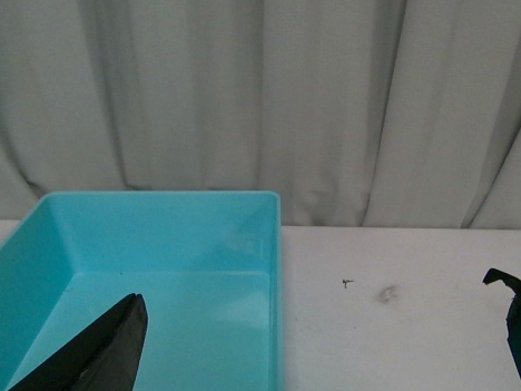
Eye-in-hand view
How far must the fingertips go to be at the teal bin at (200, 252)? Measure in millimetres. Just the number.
398
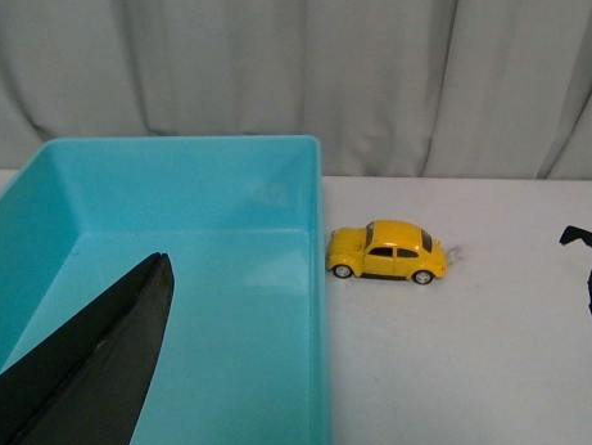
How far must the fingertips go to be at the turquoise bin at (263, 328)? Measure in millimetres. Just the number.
324
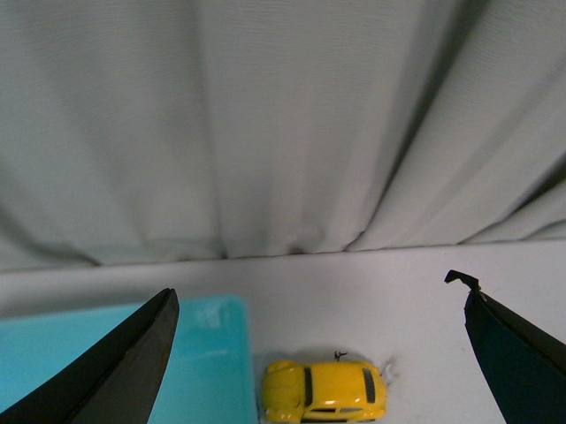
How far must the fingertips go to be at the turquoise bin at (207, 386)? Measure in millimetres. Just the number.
244
